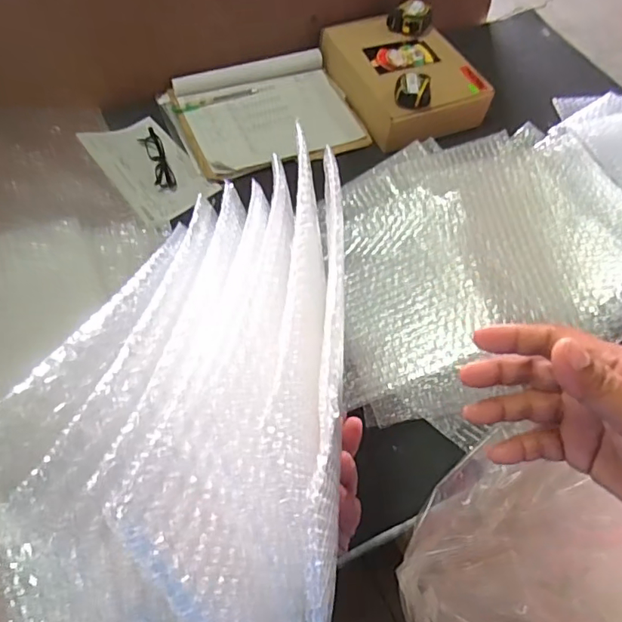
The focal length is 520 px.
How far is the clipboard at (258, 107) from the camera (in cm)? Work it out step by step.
Opposite edges: (181, 132), (343, 96)
True span ≈ 29.0 cm
Span in pixels = √((343 - 181)² + (132 - 96)²) = 166 px
Depth = focal length · true span / span in pixels = 520 · 29.0 / 166 = 90.8 cm
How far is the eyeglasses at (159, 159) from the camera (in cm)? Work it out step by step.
Opposite edges: (148, 126), (172, 190)
True span ≈ 11.1 cm
Span in pixels = √((172 - 148)² + (190 - 126)²) = 68 px
Depth = focal length · true span / span in pixels = 520 · 11.1 / 68 = 84.9 cm
